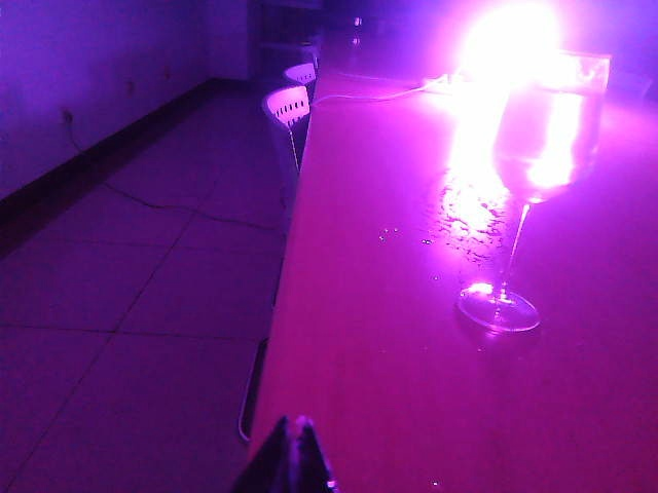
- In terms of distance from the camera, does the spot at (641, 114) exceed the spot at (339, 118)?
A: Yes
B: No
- A
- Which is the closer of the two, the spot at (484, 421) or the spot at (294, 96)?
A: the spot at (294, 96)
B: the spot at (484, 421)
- B
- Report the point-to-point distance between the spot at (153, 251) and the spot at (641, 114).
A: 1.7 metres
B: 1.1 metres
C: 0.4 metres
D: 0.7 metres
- A
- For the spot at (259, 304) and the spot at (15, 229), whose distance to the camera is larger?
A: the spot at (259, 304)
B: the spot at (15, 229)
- B
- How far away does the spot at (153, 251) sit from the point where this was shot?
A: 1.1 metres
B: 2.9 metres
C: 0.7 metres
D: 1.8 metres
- D
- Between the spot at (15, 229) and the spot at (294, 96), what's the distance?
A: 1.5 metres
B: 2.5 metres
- A
